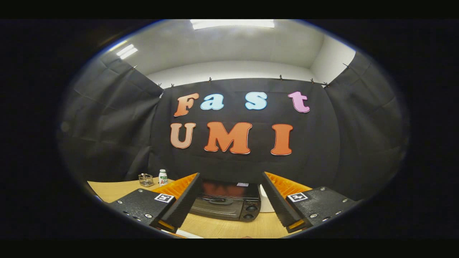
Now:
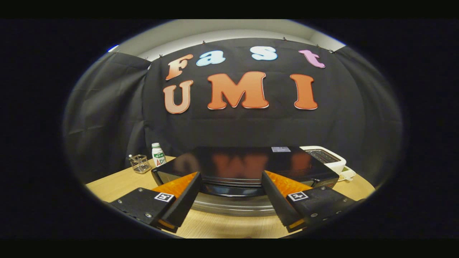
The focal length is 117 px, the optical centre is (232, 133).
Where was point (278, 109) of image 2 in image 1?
[257, 155]
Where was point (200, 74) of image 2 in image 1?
[202, 118]
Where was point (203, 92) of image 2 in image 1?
[202, 136]
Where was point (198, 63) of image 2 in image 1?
[201, 106]
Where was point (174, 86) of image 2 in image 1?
[180, 125]
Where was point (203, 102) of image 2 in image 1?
[201, 144]
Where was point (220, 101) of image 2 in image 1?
[214, 145]
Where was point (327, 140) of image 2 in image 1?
[297, 177]
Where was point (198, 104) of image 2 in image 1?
[197, 145]
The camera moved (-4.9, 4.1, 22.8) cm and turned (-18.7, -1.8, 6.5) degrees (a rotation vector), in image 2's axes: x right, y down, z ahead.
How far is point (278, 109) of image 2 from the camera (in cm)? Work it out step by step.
Match in image 1: (257, 155)
Lens distortion: too large to triangulate
Estimated depth ≈ 65.0 cm
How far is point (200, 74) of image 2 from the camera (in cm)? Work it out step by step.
Match in image 1: (202, 118)
Lens distortion: too large to triangulate
Estimated depth ≈ 70.2 cm
